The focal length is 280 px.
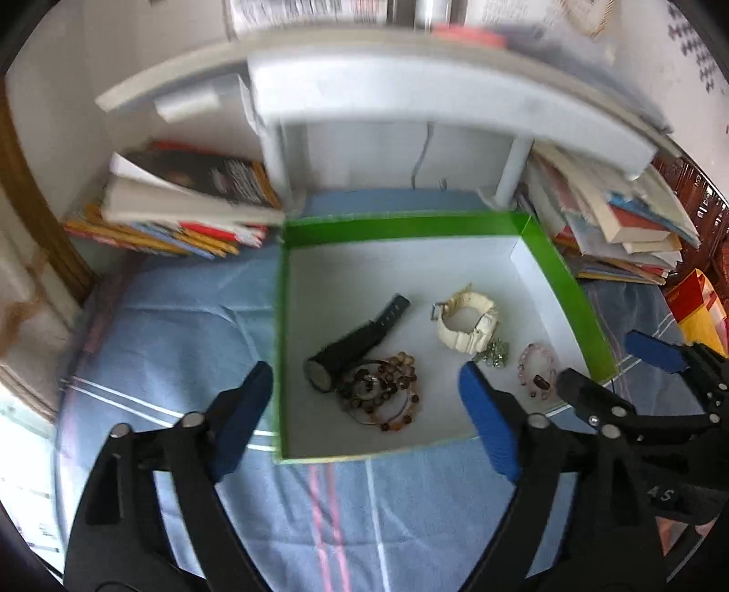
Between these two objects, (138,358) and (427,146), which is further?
(427,146)

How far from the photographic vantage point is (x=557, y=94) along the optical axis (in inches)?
3.34

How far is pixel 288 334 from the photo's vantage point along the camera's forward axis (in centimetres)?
24.1

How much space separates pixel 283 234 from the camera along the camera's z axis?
0.804 feet

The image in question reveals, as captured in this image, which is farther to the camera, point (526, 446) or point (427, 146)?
point (427, 146)

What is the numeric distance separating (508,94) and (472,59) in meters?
0.021

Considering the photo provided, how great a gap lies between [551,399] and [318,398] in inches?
8.90

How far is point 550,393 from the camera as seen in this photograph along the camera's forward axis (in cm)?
22.1

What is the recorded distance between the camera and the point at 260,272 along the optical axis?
305 millimetres

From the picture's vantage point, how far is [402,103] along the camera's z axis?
0.304 ft

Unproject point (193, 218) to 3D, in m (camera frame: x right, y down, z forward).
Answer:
(-0.181, -0.075, 0.251)

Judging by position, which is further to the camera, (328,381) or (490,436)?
(328,381)

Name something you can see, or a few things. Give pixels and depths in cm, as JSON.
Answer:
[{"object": "black watch", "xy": [346, 349], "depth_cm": 22.6}]

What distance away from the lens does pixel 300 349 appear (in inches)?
9.72

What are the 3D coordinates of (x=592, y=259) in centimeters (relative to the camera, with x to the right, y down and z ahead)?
(32.1, -4.2, 29.6)

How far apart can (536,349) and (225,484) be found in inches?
12.76

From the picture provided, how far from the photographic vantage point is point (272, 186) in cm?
34.3

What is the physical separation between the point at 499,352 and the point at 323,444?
0.181m
